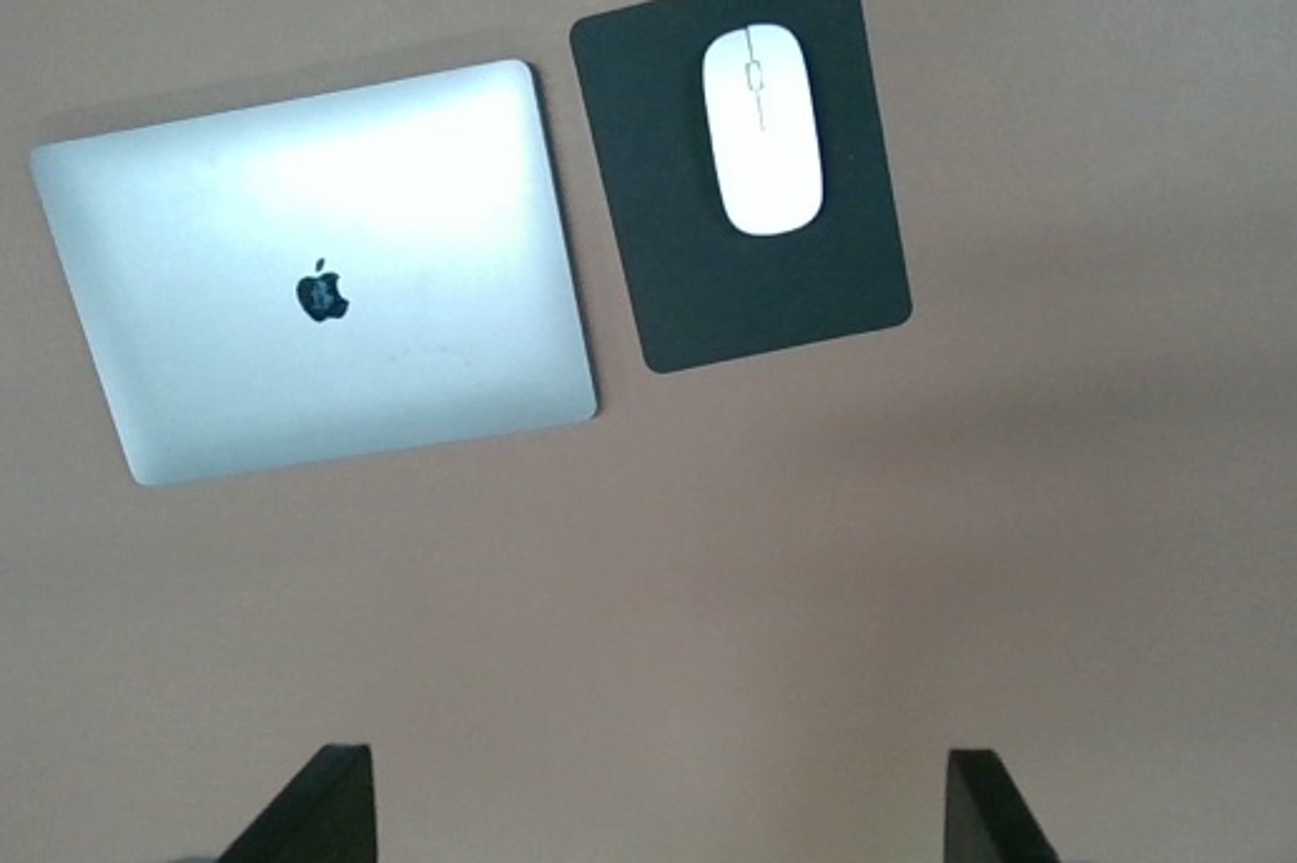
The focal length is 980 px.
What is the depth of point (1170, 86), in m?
0.55
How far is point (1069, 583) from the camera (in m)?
0.63
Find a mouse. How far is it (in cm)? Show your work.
Location: (753, 68)
Edges: (748, 27), (778, 235)
Span in pixels = sqrt((778 - 748)^2 + (235 - 27)^2) = 210 px
Actual span ≈ 11.4 cm
Distance from the camera = focal length * actual span / span in pixels = 980 * 11.4 / 210 = 53.2 cm
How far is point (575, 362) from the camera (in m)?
0.59
